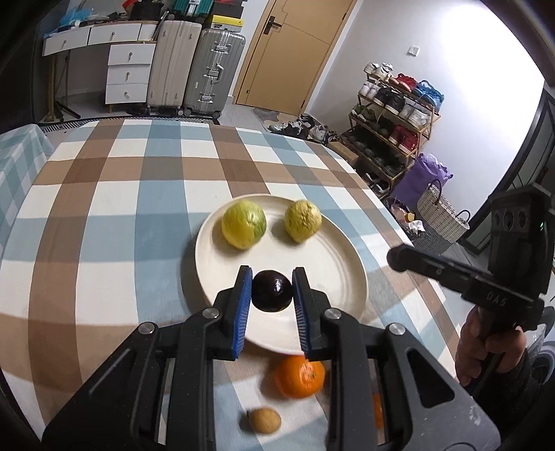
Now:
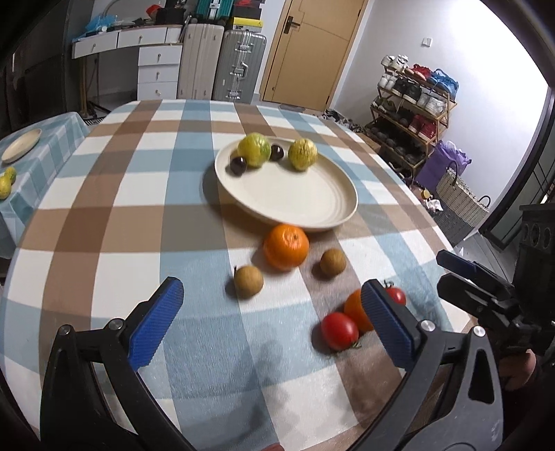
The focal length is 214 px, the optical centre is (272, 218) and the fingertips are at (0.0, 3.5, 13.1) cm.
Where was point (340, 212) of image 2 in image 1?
[348, 297]
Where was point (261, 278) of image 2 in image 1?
[279, 419]
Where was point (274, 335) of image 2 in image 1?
out of view
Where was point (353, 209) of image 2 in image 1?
[365, 299]
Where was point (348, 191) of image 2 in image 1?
[356, 271]
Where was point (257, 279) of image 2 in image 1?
[275, 424]
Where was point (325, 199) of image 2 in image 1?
[331, 281]
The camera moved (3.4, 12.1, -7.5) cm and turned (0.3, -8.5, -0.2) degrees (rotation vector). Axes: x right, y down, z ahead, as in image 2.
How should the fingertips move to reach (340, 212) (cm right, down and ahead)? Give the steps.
In image 1: (348, 297)
Lens distortion: too large to triangulate
Depth by eye ~ 31.7 cm
Right of the camera ~ 10.5 cm
Down from the camera ~ -0.9 cm
From the fingertips = (right, down, depth) - fingertips = (10.5, -0.9, 31.7) - (0.0, 3.5, 13.1) = (10.5, -4.4, 18.6) cm
Is that point where the fingertips would close? no
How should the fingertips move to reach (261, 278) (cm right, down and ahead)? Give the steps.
In image 1: (279, 419)
Lens distortion: too large to triangulate
Depth by eye ~ 19.6 cm
Right of the camera ~ -1.0 cm
Down from the camera ~ 5.7 cm
From the fingertips = (right, down, depth) - fingertips = (-1.0, 5.7, 19.6) - (0.0, 3.5, 13.1) = (-1.0, 2.2, 6.5) cm
Is that point where the fingertips would close? no
